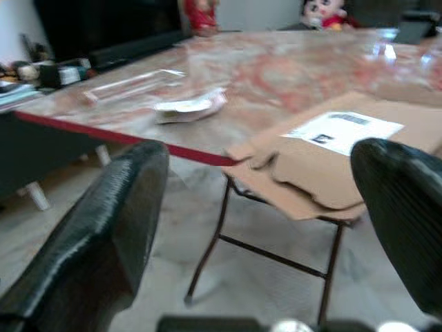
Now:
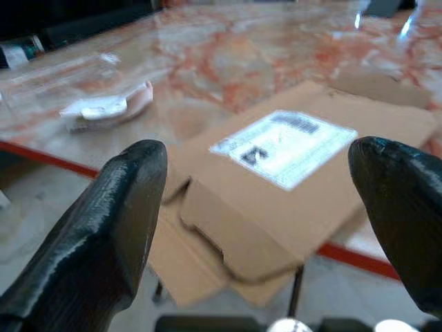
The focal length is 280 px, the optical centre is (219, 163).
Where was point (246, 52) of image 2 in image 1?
[291, 70]
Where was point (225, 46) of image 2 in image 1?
[271, 65]
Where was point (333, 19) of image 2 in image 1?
[363, 45]
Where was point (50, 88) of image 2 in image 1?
[127, 95]
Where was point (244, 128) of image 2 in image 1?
[308, 122]
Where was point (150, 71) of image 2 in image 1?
[210, 83]
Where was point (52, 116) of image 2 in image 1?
[138, 114]
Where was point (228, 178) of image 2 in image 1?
[305, 153]
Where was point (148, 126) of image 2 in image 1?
[225, 121]
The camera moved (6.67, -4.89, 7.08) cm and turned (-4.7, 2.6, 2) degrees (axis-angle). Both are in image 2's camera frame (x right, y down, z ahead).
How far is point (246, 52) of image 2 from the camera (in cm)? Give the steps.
Same point in image 1: (291, 70)
Lens distortion: small
Corrected for the turn = (291, 70) rotated by (4.7, -2.6, -2) degrees = (276, 43)
Disparity in x = 276 - 246 = 30 px
Pixels from centre = 276 - 219 = 57 px
Depth = (focal length · move right - pixels from centre · move ahead) / disparity = (280 · 6.67 - 57 · 7.08) / 30 = (1867.6 - 403.56) / 30 = 1464.04 / 30 = 48.8 cm
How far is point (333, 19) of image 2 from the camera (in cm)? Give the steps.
Same point in image 1: (363, 45)
Lens distortion: small
Corrected for the turn = (363, 45) rotated by (4.7, -2.6, -2) degrees = (348, 15)
Disparity in x = 348 - 333 = 15 px
Pixels from centre = 348 - 219 = 129 px
Depth = (focal length · move right - pixels from centre · move ahead) / disparity = (280 · 6.67 - 129 · 7.08) / 15 = (1867.6 - 913.32) / 15 = 954.28 / 15 = 63.6 cm
